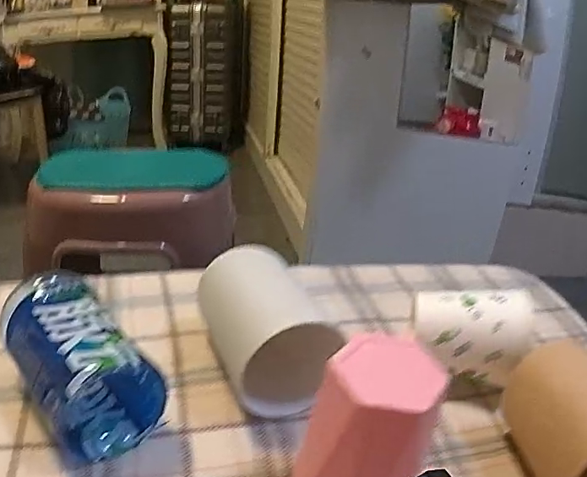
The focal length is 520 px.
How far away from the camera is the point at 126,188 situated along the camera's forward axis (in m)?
0.739

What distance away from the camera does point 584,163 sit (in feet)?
5.112

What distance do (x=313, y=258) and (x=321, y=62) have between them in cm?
53.7

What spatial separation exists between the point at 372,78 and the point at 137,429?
1.120 m

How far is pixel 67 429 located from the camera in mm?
226

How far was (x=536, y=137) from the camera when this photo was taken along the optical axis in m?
1.456

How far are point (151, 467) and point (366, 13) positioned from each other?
1140 mm

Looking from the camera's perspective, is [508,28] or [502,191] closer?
[508,28]

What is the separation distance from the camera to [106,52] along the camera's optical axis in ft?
7.474

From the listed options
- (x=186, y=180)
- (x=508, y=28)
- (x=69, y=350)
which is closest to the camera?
(x=69, y=350)

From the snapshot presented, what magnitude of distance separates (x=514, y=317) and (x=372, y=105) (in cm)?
102.0

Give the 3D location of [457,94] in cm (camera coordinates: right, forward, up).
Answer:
(103.7, 305.4, 90.8)

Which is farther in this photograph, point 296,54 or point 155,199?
point 296,54

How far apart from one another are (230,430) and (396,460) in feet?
0.400

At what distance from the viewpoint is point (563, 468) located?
0.750 ft

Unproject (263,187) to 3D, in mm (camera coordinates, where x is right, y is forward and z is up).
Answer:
(-115, 2091, 204)

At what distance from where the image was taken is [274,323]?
281 mm

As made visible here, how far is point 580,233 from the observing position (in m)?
1.644

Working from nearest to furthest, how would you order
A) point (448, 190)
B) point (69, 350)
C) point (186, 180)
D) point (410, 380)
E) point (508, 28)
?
point (410, 380)
point (69, 350)
point (186, 180)
point (508, 28)
point (448, 190)

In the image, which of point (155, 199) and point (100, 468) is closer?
point (100, 468)

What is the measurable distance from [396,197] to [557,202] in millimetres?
633

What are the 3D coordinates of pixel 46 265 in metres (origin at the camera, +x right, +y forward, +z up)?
(-0.378, 0.736, -0.034)

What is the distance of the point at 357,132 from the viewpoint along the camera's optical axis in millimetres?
1291
